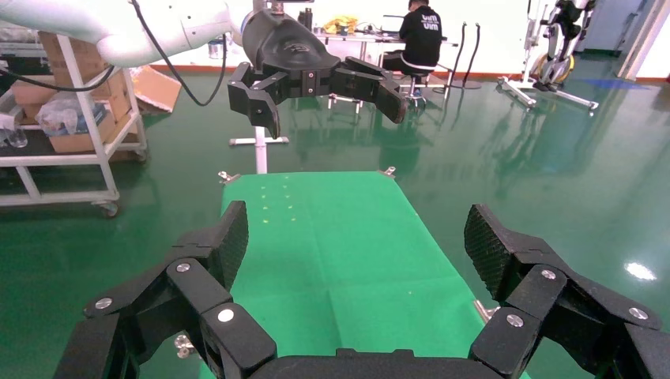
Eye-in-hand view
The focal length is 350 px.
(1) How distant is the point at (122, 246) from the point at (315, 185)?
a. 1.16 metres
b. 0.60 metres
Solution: a. 1.16 metres
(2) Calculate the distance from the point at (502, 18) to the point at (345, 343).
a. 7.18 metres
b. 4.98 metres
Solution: b. 4.98 metres
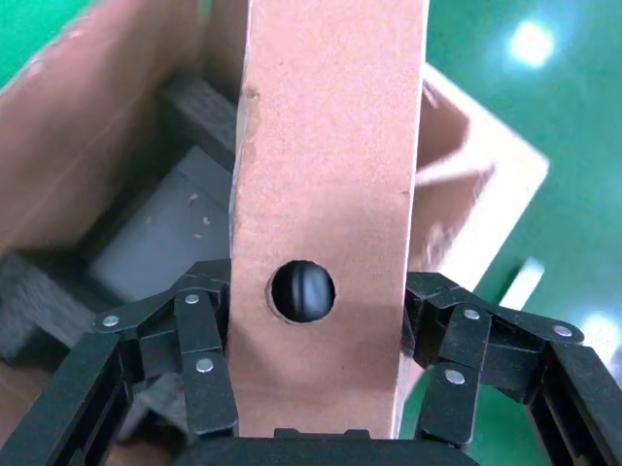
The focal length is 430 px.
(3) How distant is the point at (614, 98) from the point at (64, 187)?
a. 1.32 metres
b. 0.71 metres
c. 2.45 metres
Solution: b. 0.71 metres
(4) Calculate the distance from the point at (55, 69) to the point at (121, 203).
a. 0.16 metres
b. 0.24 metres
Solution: b. 0.24 metres
